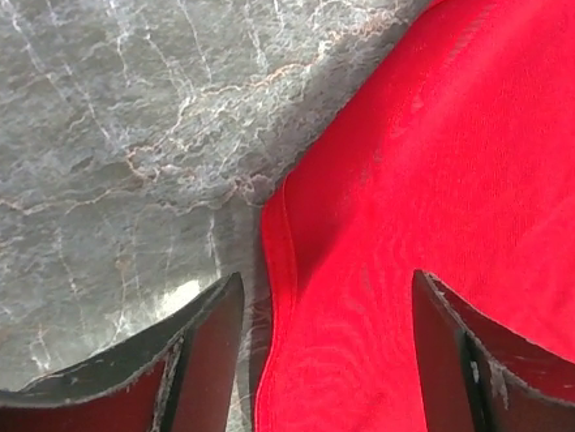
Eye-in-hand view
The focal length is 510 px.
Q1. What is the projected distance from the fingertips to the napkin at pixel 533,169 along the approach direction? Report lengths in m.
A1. ~0.086 metres

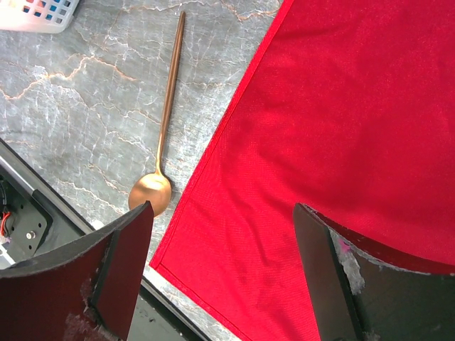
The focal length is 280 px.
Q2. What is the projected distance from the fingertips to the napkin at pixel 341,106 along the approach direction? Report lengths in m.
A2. ~0.108 metres

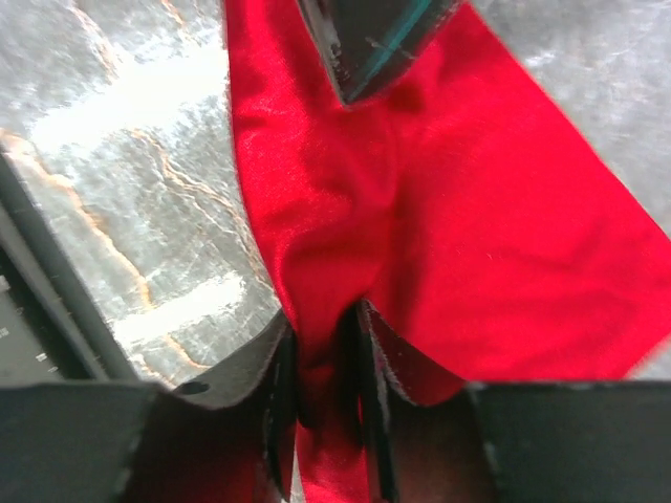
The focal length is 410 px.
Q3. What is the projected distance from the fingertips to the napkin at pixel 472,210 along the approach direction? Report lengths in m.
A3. ~0.028 metres

